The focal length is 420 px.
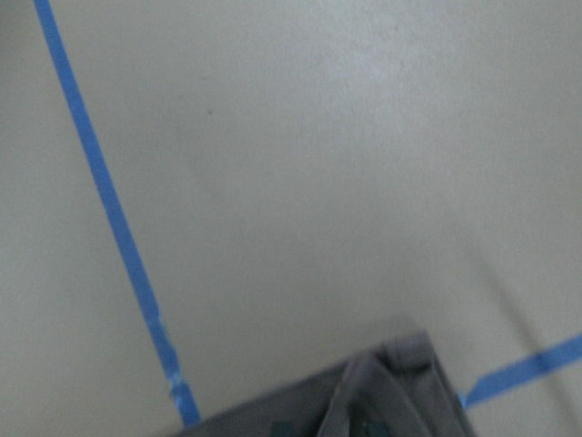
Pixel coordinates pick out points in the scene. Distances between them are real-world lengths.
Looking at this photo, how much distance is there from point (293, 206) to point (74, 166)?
137 millimetres

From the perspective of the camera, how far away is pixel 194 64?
25.2cm

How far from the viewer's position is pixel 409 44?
23.0cm

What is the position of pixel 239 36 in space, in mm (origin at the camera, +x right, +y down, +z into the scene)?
(-30, -107, 249)

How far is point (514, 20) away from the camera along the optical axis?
0.222 metres

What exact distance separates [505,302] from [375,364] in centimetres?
6.9

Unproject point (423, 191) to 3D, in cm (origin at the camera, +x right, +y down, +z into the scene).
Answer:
(6.8, -1.4, 21.8)

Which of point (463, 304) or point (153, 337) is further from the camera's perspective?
point (153, 337)

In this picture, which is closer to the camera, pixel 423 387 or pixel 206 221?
pixel 423 387

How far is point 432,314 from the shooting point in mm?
208

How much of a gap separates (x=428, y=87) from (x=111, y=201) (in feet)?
0.620

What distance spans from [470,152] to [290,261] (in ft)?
0.355

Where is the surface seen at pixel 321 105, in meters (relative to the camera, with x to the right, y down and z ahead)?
(0.017, -0.062, 0.234)

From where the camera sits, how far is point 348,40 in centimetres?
23.7

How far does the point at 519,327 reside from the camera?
201 mm

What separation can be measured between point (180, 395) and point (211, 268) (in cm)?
6.8

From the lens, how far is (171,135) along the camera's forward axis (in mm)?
248

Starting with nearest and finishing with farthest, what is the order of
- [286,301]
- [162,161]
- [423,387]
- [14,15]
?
1. [423,387]
2. [286,301]
3. [162,161]
4. [14,15]

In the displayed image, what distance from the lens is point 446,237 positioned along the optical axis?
213mm

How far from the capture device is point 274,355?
21.8cm

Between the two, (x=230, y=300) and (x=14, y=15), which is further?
(x=14, y=15)

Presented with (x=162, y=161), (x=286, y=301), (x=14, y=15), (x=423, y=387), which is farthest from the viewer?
(x=14, y=15)

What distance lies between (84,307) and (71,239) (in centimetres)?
4.1
